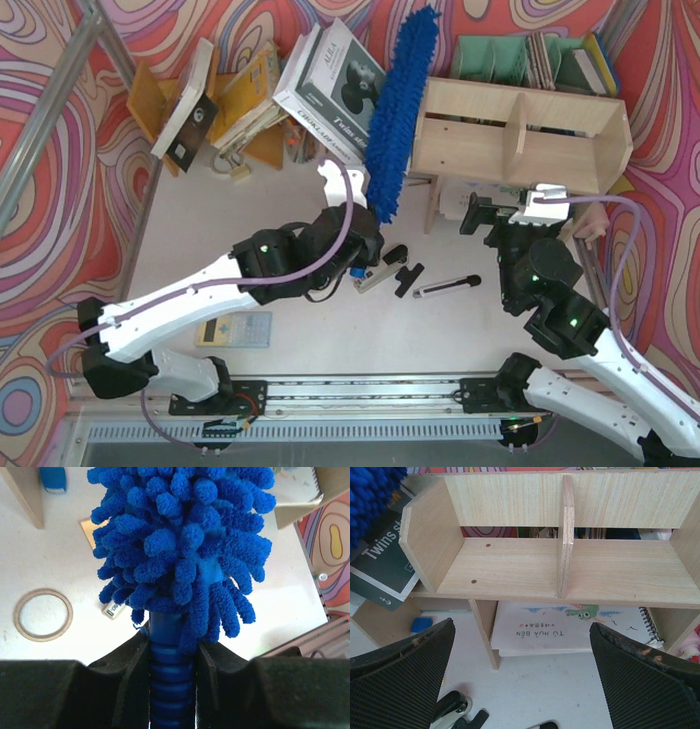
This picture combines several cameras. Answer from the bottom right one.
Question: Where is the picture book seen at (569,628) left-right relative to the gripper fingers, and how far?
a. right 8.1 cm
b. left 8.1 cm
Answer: a

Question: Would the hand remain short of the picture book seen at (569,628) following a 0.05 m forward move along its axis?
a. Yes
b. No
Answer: a

